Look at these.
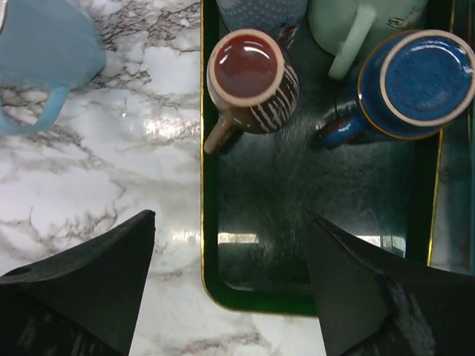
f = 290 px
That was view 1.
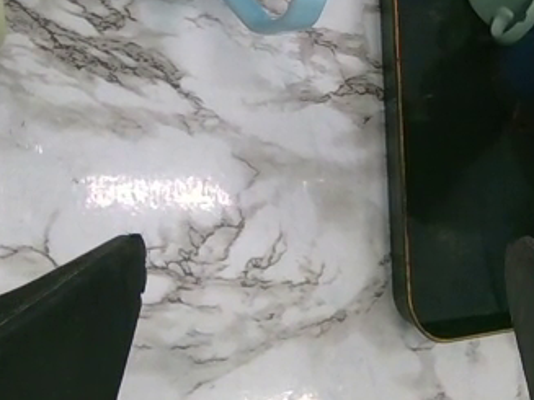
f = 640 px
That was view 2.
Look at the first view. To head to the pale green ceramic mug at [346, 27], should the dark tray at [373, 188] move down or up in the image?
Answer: up
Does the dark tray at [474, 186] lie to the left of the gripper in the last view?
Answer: Nope.
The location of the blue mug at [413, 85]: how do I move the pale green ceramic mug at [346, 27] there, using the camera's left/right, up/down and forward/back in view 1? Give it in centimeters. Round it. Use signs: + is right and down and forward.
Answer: +2, +5, -4
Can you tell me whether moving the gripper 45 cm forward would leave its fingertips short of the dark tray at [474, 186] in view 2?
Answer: Nope.
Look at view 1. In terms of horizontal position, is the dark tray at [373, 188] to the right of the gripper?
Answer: Yep.
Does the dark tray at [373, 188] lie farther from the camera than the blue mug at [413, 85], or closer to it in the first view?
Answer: farther
